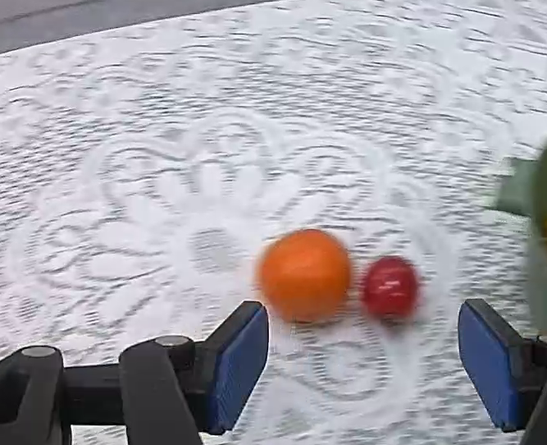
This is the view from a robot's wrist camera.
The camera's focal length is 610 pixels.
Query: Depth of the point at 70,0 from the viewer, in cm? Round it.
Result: ~146cm
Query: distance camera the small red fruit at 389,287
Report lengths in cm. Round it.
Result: ~29cm
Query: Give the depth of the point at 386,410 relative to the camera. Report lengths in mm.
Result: ~269mm
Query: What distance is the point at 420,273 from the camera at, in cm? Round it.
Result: ~32cm
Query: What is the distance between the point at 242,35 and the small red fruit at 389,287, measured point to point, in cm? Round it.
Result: ~31cm
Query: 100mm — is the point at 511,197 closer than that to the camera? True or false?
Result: false
